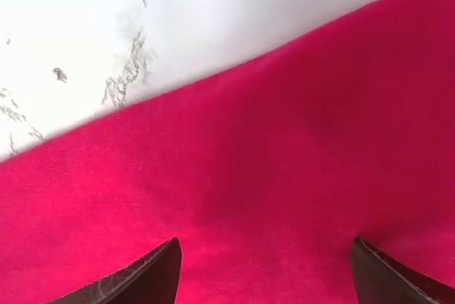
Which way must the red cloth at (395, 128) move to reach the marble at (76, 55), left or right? Left
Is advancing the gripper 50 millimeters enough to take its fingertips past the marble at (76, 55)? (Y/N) N
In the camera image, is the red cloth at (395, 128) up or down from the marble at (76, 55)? Down
